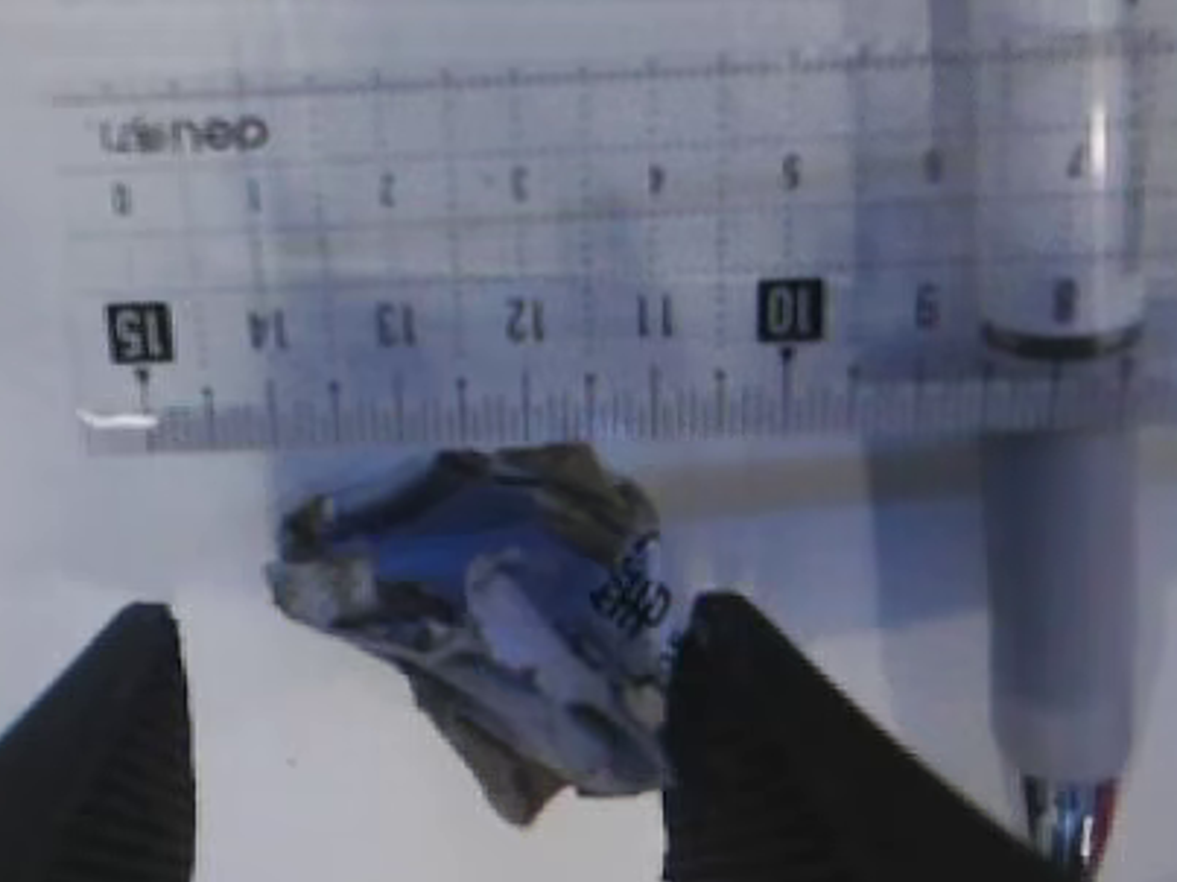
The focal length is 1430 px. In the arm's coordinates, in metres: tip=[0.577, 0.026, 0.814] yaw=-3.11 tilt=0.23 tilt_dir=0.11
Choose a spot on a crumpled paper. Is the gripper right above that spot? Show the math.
Crumpled paper: at (486, 614)
Where the gripper would land: (418, 638)
Error right in the picture ≈ 0.006 m
Error up in the picture ≈ 0.005 m
Picture right, in the arm's axes = (cos(yaw), sin(yaw)) = (cos(-3.11), sin(-3.11)) = (-1.000, -0.032)
Picture up, in the arm's axes = (-sin(yaw), cos(yaw)) = (0.032, -1.000)
Move = error right × picture right + error up × picture up = 0.006 × (-1.000, -0.032) + 0.005 × (0.032, -1.000) = (-0.006, -0.005) m
Goal = tip + move = (0.577, 0.026) + (-0.006, -0.005) = (0.571, 0.021) m
Length of the move = √((-0.006)² + (-0.005)²) = 0.008 m
Lined up (within 0.02 m)? 0.008 < 0.02, so yes
